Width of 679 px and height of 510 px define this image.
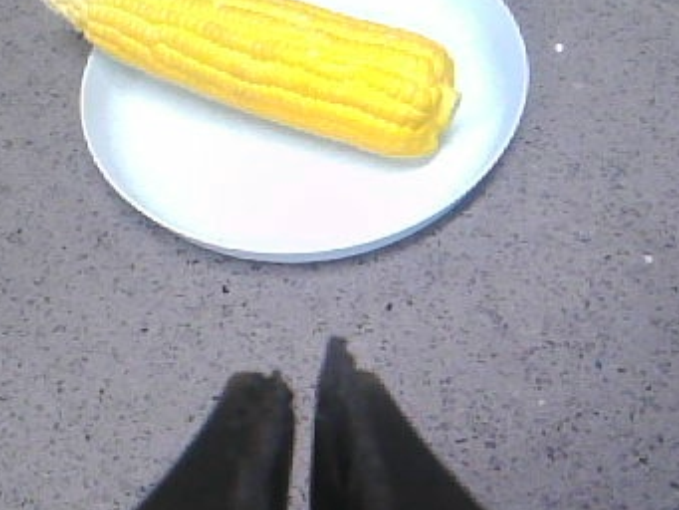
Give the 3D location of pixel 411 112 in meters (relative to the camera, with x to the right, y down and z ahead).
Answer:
(0.026, -0.052, 0.355)

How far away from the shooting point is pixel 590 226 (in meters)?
0.369

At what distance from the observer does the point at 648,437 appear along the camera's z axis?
32.3 cm

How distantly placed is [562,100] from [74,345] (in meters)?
0.218

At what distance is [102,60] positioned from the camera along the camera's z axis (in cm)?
41.0

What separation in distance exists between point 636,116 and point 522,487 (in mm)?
165

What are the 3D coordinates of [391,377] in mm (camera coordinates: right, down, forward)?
(18, 42, 339)

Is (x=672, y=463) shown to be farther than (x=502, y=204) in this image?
No

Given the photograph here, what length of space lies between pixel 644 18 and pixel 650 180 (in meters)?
0.091

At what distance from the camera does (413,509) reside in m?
0.086

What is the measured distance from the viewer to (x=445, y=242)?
36.9 centimetres

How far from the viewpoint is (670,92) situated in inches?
15.91

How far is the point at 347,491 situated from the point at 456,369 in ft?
0.819

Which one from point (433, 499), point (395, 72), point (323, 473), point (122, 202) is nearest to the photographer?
point (433, 499)

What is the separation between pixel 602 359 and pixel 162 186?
177 millimetres

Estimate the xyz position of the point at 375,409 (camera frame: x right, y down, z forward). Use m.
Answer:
(0.004, 0.017, 0.108)

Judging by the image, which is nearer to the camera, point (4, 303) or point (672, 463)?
point (672, 463)

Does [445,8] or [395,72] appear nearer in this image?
[395,72]

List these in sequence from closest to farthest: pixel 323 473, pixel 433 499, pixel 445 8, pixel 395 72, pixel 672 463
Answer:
pixel 433 499 < pixel 323 473 < pixel 672 463 < pixel 395 72 < pixel 445 8

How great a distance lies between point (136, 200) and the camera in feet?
1.210

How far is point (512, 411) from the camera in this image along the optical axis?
1.082 feet

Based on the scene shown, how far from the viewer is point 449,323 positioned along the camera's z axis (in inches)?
13.75

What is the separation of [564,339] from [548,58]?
0.448 ft
